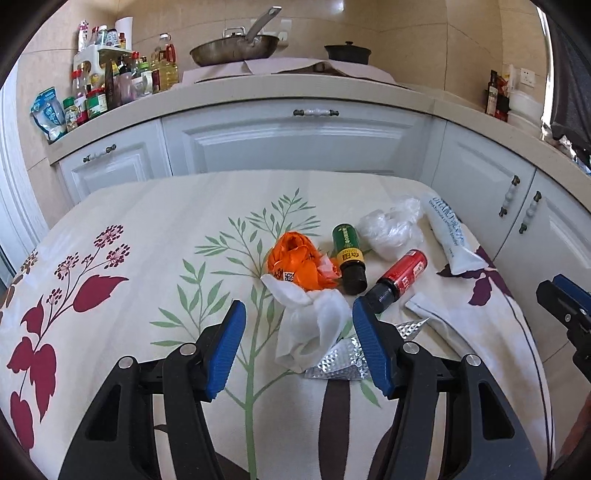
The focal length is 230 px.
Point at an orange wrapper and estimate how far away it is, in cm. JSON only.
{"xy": [296, 266], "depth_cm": 15.8}
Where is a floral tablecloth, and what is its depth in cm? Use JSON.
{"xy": [148, 236], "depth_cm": 23.1}
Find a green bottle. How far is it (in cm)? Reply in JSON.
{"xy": [349, 255], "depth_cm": 18.1}
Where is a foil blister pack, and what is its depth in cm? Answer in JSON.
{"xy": [342, 364], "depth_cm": 12.1}
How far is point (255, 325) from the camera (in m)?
0.15
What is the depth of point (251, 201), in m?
0.29
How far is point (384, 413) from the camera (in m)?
0.10
